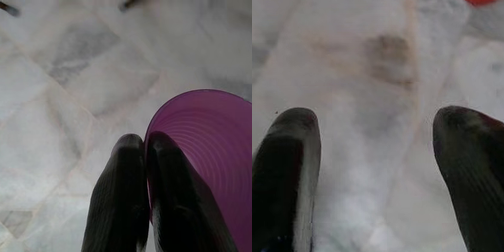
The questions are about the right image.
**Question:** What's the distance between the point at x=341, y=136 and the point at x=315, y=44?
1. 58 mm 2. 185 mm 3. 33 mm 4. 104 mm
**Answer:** 2. 185 mm

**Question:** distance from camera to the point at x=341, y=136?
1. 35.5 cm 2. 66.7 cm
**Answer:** 2. 66.7 cm

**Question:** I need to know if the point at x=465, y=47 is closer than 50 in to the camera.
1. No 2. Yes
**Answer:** 2. Yes

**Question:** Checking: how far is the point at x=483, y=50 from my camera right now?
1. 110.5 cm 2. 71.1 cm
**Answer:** 2. 71.1 cm

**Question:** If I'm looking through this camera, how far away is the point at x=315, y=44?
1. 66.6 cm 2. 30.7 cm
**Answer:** 1. 66.6 cm

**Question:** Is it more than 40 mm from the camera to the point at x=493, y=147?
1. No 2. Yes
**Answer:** 2. Yes

